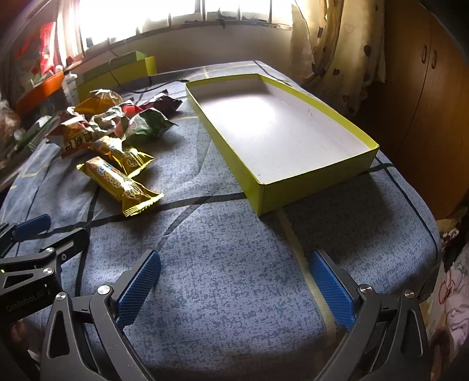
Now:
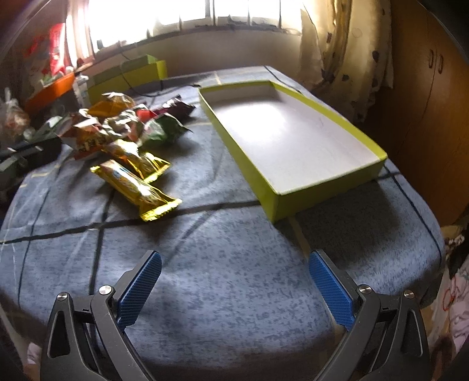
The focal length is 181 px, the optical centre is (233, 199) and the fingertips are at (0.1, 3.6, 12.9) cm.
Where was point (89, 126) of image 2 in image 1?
[76, 123]
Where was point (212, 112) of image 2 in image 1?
[198, 106]
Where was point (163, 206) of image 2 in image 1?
[146, 201]
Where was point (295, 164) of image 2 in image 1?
[283, 156]
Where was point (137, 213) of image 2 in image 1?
[120, 209]
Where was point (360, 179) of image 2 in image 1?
[351, 171]
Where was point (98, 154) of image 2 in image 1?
[85, 151]
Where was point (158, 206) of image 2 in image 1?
[141, 201]
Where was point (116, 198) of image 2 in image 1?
[101, 195]
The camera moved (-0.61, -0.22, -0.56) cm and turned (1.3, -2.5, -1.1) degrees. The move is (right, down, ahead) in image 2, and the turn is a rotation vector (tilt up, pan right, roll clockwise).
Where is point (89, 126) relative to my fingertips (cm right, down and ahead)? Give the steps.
In image 1: (76, 123)
Lens distortion: too large to triangulate
Estimated depth ≈ 18.5 cm
Right of the camera ≈ -21.0 cm
Down from the camera ≈ -10.7 cm
Offset = (right, down, depth) - fingertips = (-21.0, -10.7, 18.5) - (0.1, 3.6, 12.9) = (-21.1, -14.3, 5.6) cm
Would the fingertips close on that exact spot? no
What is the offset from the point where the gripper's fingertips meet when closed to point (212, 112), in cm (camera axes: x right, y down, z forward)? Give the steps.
In image 1: (198, 106)
Lens distortion: too large to triangulate
Estimated depth ≈ 20.7 cm
Right of the camera ≈ -2.6 cm
Down from the camera ≈ -10.9 cm
Offset = (right, down, depth) - fingertips = (-2.6, -10.9, 20.7) - (0.1, 3.6, 12.9) = (-2.7, -14.5, 7.8) cm
Would the fingertips close on that exact spot? no
